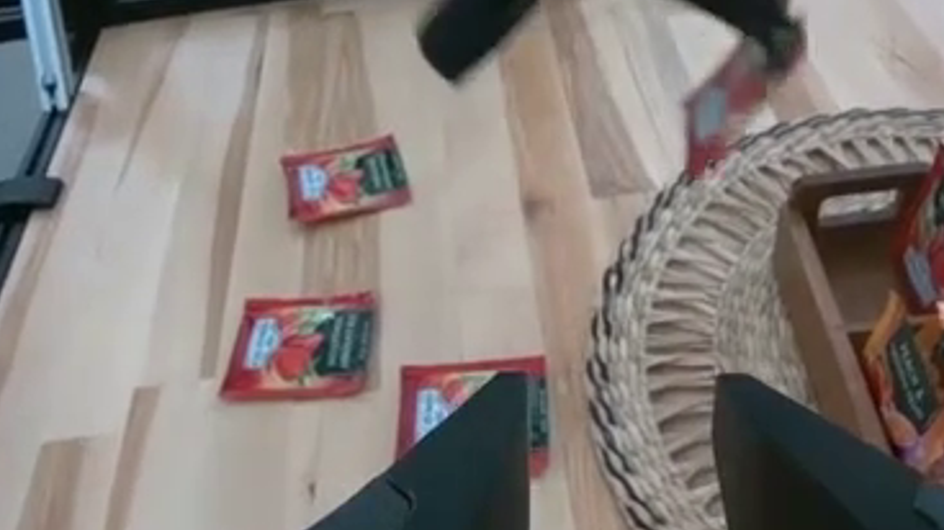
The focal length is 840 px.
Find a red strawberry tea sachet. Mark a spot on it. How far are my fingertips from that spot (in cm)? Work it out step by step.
Where the fingertips would meet: at (623, 399), depth: about 10.9 cm
Red strawberry tea sachet: at (302, 346), depth: about 45.0 cm
Forward = object depth - fingertip depth = 45.0 - 10.9 = 34.1 cm
Right of the fingertips: about -14.0 cm
Down from the fingertips: about 3.0 cm
Total distance = sqrt(forward^2 + right^2 + down^2) = sqrt(34.1^2 + (-14.0)^2 + 3.0^2) = 37.0 cm
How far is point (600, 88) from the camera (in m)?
0.586
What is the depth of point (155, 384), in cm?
44.6
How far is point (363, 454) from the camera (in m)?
0.408
